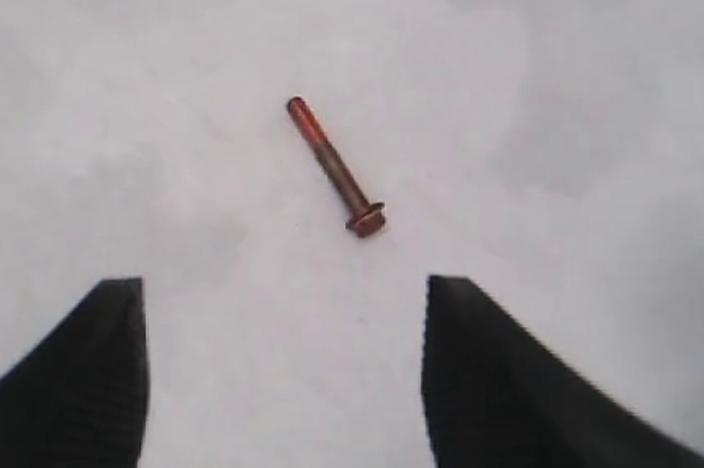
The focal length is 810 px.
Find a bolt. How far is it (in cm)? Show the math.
Location: (367, 221)
Edges: (294, 122), (377, 231)
Size in pixels = √((377 − 294)² + (231 − 122)²) = 137 px
True size ≈ 6.2 cm
Distance from the camera = focal length × true size ÷ size in pixels = 810 × 6.2 ÷ 137 = 36.7 cm
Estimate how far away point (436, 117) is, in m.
0.408
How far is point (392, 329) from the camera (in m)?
0.351
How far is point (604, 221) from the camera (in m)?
0.418
